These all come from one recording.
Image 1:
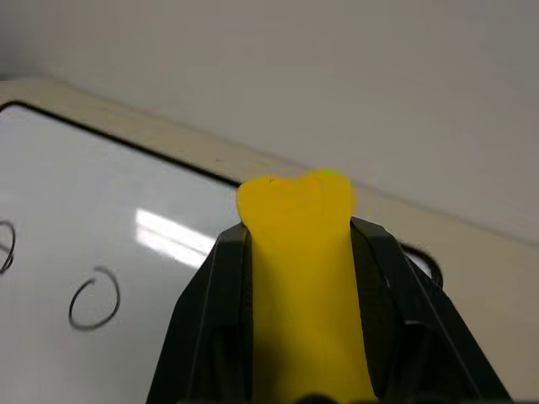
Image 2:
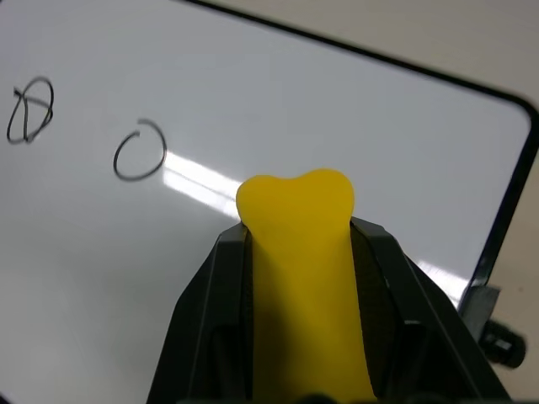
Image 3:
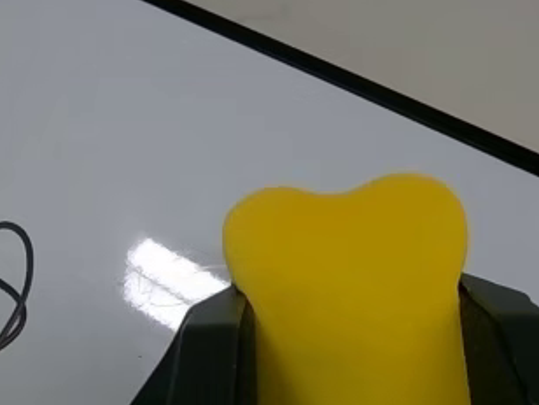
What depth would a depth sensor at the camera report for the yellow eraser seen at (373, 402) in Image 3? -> roughly 9 cm
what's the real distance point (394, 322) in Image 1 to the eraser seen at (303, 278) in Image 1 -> roughly 3 cm
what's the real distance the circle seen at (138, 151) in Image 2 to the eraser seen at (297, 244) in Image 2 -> roughly 9 cm
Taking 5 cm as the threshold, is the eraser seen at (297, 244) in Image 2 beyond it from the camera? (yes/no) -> yes
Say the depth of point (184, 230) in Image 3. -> roughly 14 cm
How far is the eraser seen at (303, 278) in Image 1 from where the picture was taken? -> roughly 9 cm
